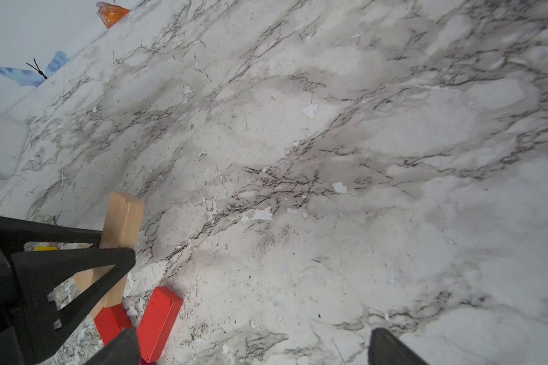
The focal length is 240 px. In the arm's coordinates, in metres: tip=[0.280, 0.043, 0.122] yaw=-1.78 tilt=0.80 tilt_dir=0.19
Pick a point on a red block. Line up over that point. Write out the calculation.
Red block: at (162, 310)
Going straight down, the gripper lands at: (300, 310)
Offset right in the image ≈ -0.133 m
Offset up in the image ≈ -0.006 m
Image right, in the arm's axes = (cos(yaw), sin(yaw)) = (cos(-1.78), sin(-1.78)) = (-0.208, -0.978)
Image up, in the arm's axes = (-sin(yaw), cos(yaw)) = (0.978, -0.208)
Move = offset right × image right + offset up × image up = -0.133 × (-0.208, -0.978) + (-0.006) × (0.978, -0.208) = (0.022, 0.131) m
Goal = tip + move = (0.280, 0.043) + (0.022, 0.131) = (0.302, 0.174) m
Length of the move = √(0.022² + 0.131²) = 0.133 m
Lined up before the move (within 0.02 m)? 0.133 ≥ 0.02, so no
